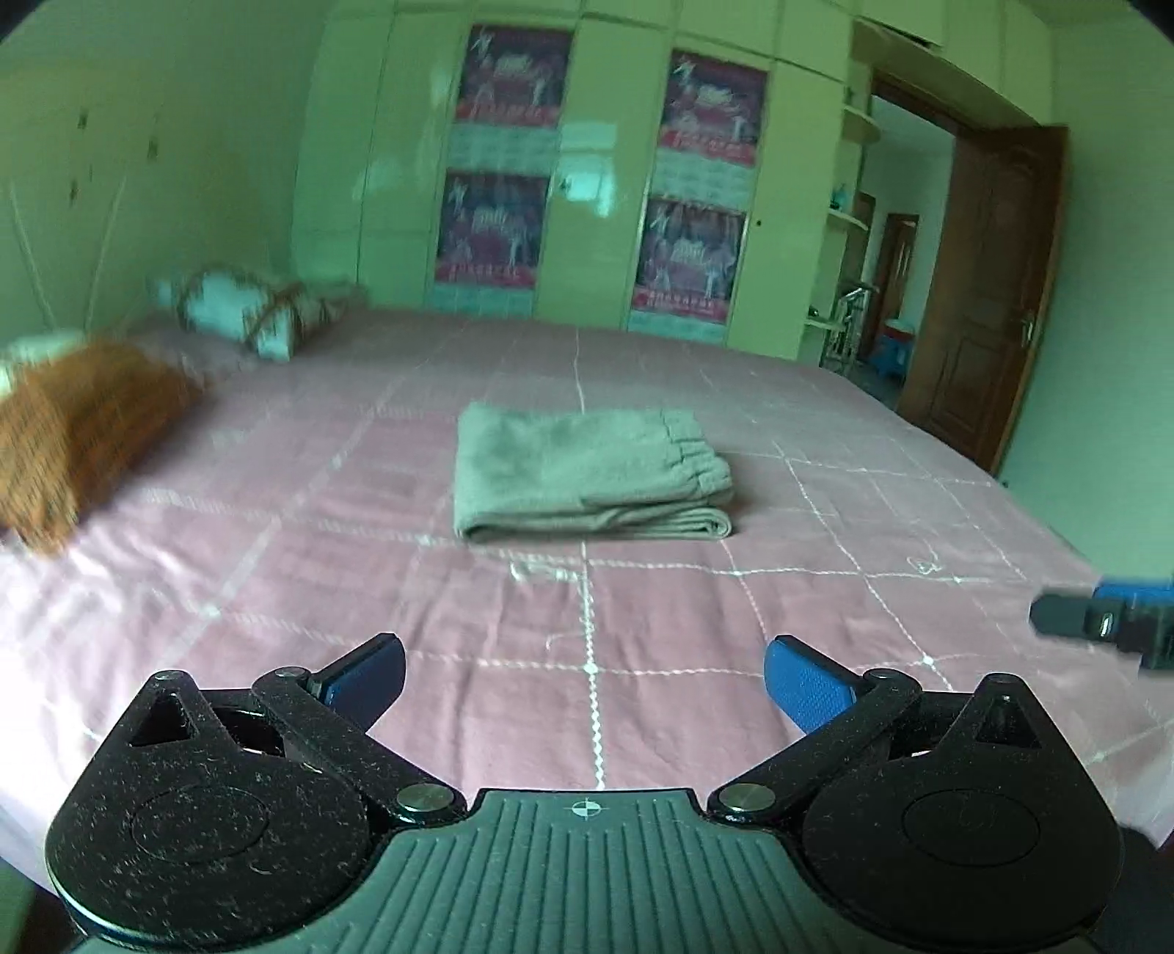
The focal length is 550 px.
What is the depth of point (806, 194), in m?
1.802
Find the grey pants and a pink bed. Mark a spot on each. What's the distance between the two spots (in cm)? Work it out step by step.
Grey pants: at (588, 474), depth ≈ 60.3 cm
Pink bed: at (367, 588), depth ≈ 43.0 cm
Offset across the image ≈ 21.0 cm
Depth offset = 60.3 - 43.0 = 17.3 cm
Straight-line distance = sqrt(offset across the image^2 + depth offset^2) = sqrt(21.0^2 + 17.3^2) = 27.2 cm
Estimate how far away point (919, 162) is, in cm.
409.1
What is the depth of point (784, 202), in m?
1.818
